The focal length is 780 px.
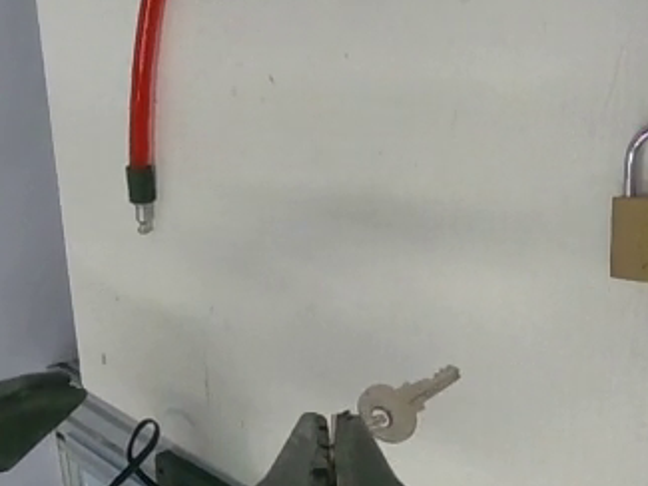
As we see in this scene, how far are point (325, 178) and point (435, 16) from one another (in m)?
0.105

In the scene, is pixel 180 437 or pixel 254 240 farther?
pixel 180 437

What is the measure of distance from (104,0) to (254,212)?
206 mm

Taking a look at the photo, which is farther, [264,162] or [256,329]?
[256,329]

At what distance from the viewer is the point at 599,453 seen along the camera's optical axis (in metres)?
0.321

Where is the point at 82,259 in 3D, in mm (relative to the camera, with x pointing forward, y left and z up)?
(662, 204, -16)

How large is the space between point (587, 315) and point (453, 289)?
0.230ft

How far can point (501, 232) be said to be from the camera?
0.345 m

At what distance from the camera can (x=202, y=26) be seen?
48.3 cm

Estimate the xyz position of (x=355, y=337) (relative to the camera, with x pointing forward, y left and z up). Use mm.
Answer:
(424, -17, -52)

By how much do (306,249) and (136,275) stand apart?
20.2cm

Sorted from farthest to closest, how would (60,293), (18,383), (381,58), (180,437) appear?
(60,293)
(180,437)
(381,58)
(18,383)

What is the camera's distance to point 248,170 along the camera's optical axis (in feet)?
1.550

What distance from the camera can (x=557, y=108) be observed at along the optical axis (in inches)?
12.45

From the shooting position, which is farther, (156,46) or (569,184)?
(156,46)

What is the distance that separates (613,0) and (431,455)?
22.9 centimetres

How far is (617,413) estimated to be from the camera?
0.313m

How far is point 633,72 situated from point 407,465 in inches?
8.95

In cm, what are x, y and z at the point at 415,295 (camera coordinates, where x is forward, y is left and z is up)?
(38.8, -4.6, -2.7)

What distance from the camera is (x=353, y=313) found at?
42.2 centimetres

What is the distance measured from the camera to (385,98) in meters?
0.383

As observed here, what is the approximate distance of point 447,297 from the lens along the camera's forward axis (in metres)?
0.372

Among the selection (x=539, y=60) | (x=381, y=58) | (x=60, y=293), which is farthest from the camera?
(x=60, y=293)
